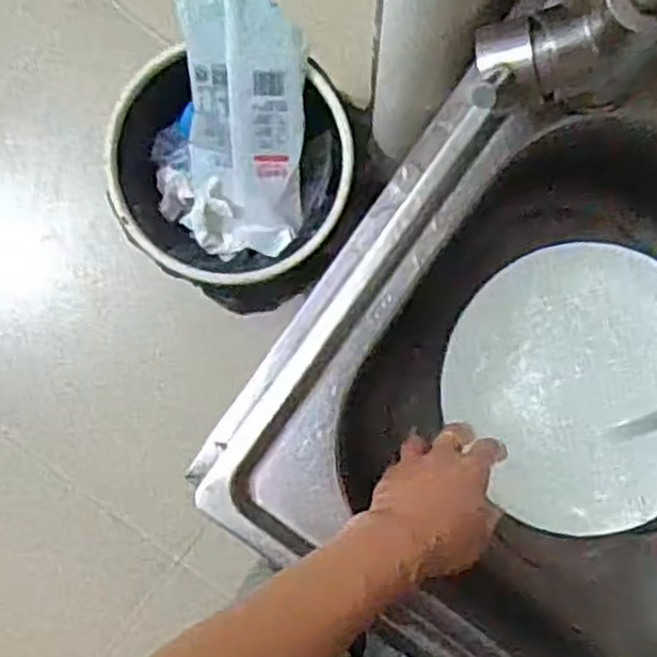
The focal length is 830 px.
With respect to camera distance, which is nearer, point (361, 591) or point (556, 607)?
point (361, 591)

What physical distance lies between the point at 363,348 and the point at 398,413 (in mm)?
161

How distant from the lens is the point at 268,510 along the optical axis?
0.466 meters

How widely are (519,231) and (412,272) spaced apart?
0.588 ft

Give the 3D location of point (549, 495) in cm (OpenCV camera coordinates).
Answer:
(14.7, 11.1, 53.6)

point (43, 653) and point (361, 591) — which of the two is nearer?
point (361, 591)

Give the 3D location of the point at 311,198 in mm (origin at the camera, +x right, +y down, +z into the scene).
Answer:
(-18, -146, 952)

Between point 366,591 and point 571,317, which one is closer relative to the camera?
point 366,591

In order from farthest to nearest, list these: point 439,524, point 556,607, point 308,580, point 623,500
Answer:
point 556,607 > point 623,500 > point 439,524 > point 308,580

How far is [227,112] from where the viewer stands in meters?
0.885

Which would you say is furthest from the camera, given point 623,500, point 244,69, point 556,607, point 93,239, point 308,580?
point 93,239

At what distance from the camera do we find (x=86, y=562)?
1274 mm

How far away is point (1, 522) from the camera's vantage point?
1.257 meters

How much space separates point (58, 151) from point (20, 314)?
9.24 inches

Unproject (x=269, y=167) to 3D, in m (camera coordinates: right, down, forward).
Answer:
(-0.063, -0.172, 0.908)

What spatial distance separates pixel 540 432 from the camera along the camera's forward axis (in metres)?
0.540

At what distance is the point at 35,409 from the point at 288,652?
985 millimetres

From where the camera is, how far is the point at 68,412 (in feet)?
4.073

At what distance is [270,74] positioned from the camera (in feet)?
2.851

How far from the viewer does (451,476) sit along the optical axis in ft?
1.531

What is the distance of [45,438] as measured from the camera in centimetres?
124.9

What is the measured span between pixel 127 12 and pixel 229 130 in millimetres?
460

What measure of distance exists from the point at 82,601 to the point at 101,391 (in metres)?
0.330
